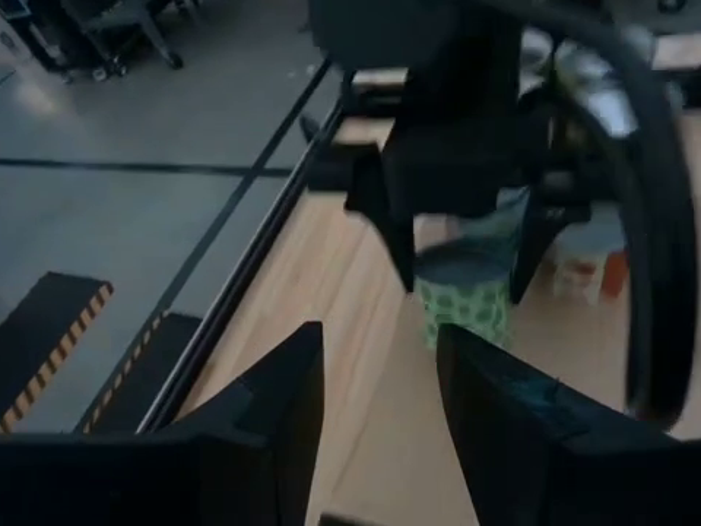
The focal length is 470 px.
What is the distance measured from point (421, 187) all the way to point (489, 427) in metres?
0.140

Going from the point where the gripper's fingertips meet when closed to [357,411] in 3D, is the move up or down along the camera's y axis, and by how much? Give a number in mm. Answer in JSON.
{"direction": "down", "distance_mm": 133}

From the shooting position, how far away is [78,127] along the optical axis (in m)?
3.299

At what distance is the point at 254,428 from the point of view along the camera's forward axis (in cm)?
6.0

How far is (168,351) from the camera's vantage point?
1739 millimetres

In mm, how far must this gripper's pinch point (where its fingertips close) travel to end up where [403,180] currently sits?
112

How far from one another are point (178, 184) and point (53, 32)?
2.123m

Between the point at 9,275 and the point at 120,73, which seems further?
the point at 120,73

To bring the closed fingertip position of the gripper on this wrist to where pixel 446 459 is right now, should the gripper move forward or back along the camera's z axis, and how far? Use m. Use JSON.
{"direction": "forward", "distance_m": 0.183}

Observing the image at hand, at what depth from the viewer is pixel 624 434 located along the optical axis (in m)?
0.060

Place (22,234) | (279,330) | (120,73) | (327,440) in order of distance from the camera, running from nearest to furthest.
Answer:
(327,440) → (279,330) → (22,234) → (120,73)

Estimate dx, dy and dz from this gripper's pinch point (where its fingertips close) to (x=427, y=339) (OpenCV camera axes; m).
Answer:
(0.046, 0.035, 0.233)

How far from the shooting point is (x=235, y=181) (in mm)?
2388

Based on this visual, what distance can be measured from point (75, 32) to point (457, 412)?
4437 millimetres

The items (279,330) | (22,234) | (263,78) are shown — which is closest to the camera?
(279,330)

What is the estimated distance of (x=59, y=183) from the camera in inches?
112.13

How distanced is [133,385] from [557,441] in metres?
1.856

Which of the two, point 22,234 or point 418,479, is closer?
point 418,479

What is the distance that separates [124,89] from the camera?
11.596 feet

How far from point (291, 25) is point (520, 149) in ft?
12.383

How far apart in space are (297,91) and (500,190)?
2849mm

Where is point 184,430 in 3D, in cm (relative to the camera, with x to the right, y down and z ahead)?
(-2.1, 2.1, 5.9)

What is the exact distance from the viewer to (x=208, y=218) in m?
2.246

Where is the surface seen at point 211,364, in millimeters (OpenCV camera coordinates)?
(-170, 124, 574)

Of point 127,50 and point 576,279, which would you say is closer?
point 576,279

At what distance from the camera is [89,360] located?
1853 mm

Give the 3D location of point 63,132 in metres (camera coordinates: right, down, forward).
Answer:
(-2.041, -0.930, 3.324)
